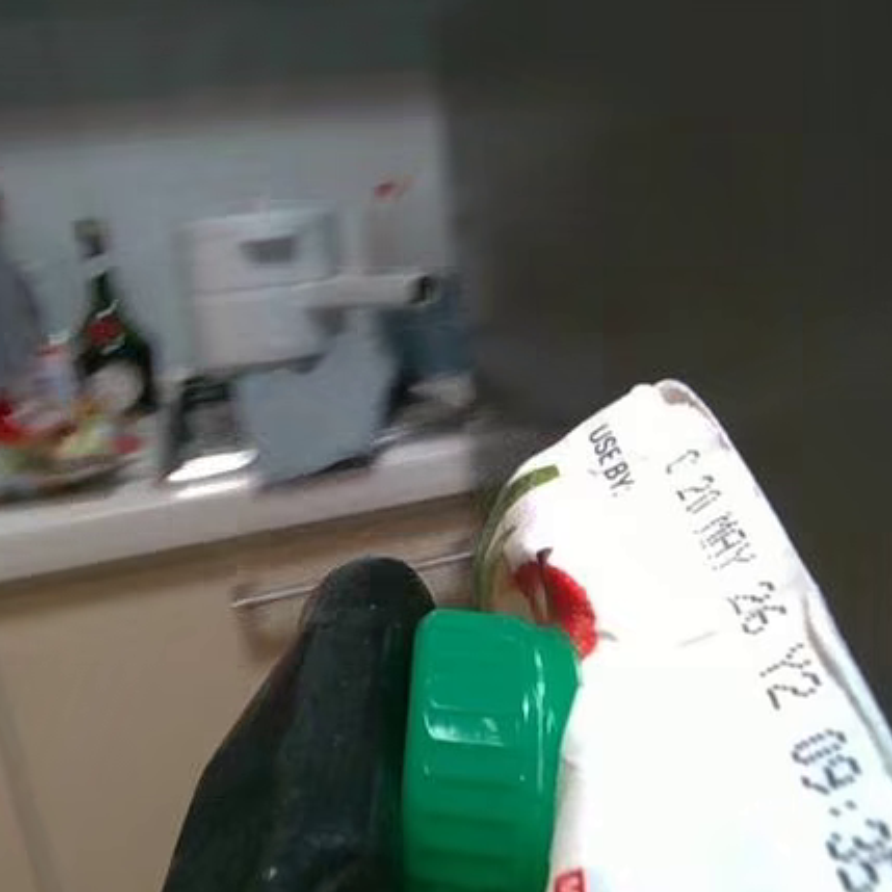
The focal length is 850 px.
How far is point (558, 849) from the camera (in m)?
0.063
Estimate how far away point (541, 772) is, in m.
0.065
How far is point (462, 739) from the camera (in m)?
0.065
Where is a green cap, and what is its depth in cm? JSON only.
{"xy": [493, 676], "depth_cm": 6.9}
